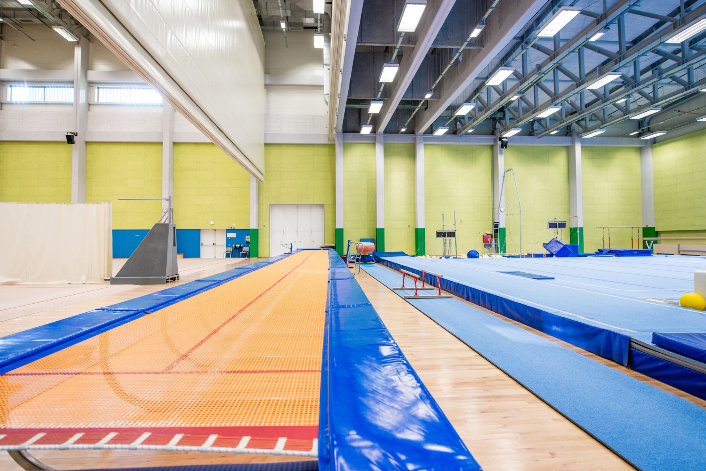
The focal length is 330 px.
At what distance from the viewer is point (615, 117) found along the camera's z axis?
14164 mm

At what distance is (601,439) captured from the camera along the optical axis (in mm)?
1627

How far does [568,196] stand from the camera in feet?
54.6

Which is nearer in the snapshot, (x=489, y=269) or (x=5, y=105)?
(x=489, y=269)

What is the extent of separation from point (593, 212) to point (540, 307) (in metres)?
16.5

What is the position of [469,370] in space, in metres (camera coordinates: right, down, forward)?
(0.90, 1.04, 2.58)

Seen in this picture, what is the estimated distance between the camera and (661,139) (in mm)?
16228

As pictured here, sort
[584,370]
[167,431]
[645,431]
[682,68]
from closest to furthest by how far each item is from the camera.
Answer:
1. [167,431]
2. [645,431]
3. [584,370]
4. [682,68]

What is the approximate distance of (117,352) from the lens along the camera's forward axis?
6.88ft

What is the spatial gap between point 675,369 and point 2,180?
21.9m

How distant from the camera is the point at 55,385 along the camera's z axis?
1621 millimetres

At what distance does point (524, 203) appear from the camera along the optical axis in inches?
651

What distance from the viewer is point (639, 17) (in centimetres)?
1059

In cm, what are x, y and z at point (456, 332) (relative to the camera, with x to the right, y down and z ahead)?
(109, 103, 353)

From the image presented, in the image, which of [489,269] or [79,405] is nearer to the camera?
[79,405]

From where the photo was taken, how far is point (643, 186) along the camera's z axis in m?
16.8

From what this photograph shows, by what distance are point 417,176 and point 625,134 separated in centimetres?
1085

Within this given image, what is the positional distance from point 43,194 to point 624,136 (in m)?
27.9

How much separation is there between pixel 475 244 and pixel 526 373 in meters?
14.8

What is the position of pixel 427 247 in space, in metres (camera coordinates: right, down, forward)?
(3.58, 0.59, 16.08)

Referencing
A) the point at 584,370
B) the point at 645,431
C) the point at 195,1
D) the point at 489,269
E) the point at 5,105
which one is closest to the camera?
the point at 645,431

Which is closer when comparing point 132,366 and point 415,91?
point 132,366

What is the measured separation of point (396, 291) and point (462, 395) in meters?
4.13
